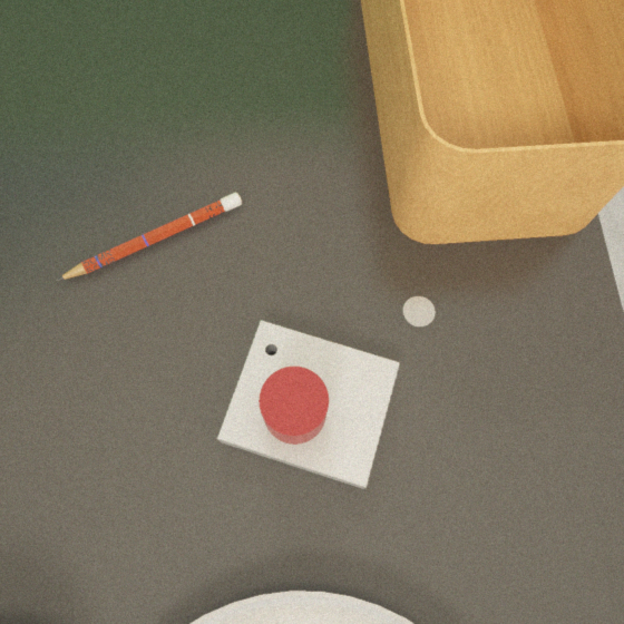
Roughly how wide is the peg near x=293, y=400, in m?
0.037
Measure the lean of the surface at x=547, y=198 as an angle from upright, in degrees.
0
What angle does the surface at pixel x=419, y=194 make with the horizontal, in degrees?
90
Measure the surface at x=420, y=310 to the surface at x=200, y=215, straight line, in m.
0.161
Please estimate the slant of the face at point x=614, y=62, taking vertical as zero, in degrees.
0
